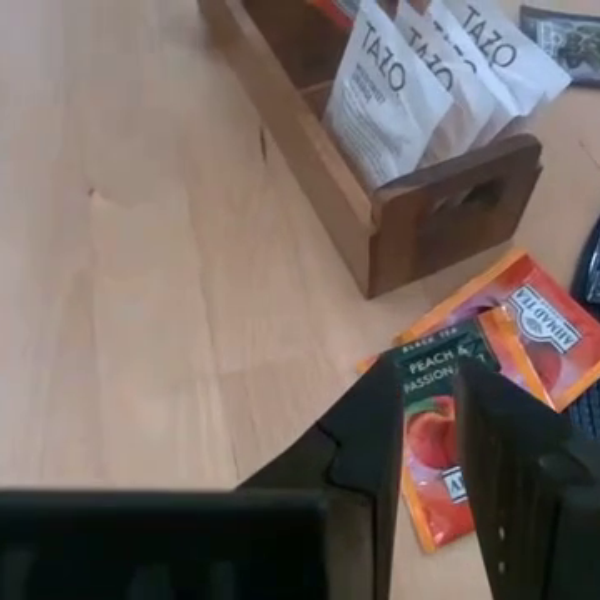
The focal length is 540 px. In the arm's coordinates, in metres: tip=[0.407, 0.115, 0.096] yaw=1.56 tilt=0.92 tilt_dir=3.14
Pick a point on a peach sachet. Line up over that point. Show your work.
Peach sachet: at (430, 437)
Spot straight below the gripper: (414, 499)
Offset right in the picture ≈ 0.007 m
Offset up in the picture ≈ 0.022 m
Picture right, in the arm's axes = (cos(yaw), sin(yaw)) = (cos(1.56), sin(1.56)) = (0.011, 1.000)
Picture up, in the arm's axes = (-sin(yaw), cos(yaw)) = (-1.000, 0.011)
Move = offset right × picture right + offset up × picture up = 0.007 × (0.011, 1.000) + 0.022 × (-1.000, 0.011) = (-0.022, 0.007) m
New position = tip + move = (0.407, 0.115) + (-0.022, 0.007) = (0.385, 0.122) m
Length of the move = √((-0.022)² + 0.007²) = 0.023 m
Lined up before the move (within 0.02 m)? 0.023 ≥ 0.02, so no
